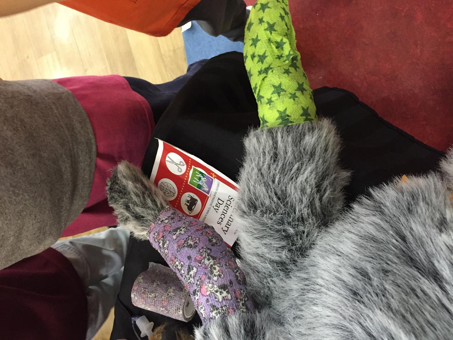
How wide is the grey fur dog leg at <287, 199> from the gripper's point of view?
The physical width of the grey fur dog leg at <287, 199> comes out to 97 millimetres.

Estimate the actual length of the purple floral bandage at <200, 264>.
End to end, the purple floral bandage at <200, 264> spans about 123 millimetres.

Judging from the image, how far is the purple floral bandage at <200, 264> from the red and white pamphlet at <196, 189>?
Measured in 3D, the distance from the purple floral bandage at <200, 264> to the red and white pamphlet at <196, 189> is 108 millimetres.

